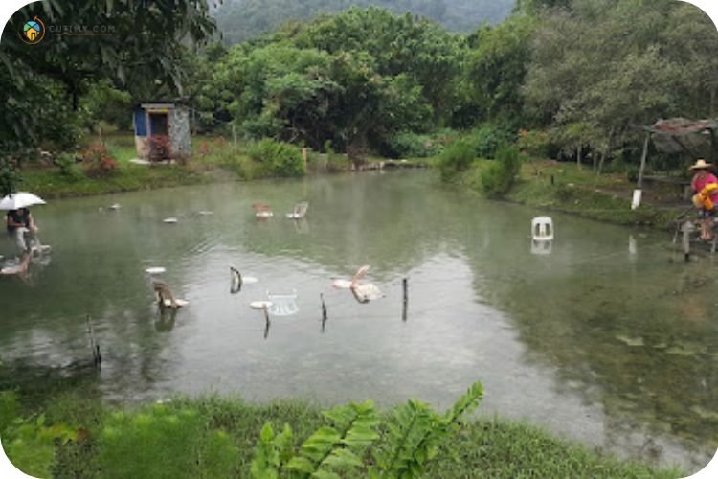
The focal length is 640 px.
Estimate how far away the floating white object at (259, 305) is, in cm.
887.5
